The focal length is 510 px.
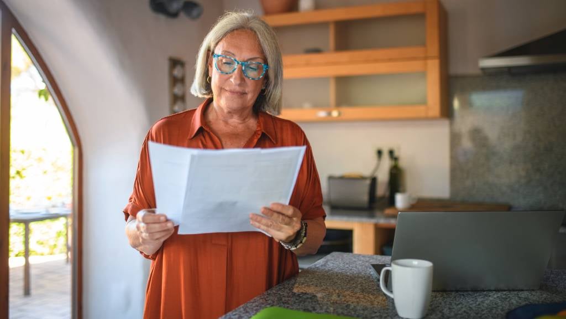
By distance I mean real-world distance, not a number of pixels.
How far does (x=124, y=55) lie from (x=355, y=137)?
1.56 meters

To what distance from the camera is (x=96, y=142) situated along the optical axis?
9.19 ft

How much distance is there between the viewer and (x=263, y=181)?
3.42 ft

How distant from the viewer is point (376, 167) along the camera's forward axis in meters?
3.37

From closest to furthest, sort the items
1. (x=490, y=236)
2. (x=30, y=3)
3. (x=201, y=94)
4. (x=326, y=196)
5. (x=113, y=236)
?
(x=490, y=236) → (x=201, y=94) → (x=30, y=3) → (x=113, y=236) → (x=326, y=196)

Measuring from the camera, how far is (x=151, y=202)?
135cm

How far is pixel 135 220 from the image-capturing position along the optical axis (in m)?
1.28

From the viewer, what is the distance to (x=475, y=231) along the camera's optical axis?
1.13m

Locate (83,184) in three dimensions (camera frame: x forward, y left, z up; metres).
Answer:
(2.78, 1.09, -0.14)

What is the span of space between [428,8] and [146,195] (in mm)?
2200

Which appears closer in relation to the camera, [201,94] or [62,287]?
[201,94]

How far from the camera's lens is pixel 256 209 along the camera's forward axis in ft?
3.58

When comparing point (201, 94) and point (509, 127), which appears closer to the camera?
point (201, 94)

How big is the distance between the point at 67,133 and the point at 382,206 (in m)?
1.89

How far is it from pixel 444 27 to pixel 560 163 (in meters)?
1.04

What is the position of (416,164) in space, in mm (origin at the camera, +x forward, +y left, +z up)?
(3275, -859, -34)

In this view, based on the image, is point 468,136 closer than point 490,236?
No

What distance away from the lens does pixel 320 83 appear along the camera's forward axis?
3.21 metres

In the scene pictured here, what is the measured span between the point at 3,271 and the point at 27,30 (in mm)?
1119

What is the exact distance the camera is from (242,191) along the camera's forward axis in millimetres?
1044

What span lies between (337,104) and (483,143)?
3.03 ft

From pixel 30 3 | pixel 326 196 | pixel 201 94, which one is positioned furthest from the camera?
pixel 326 196

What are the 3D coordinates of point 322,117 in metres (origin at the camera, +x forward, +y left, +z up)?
(3.18, -0.25, 0.26)
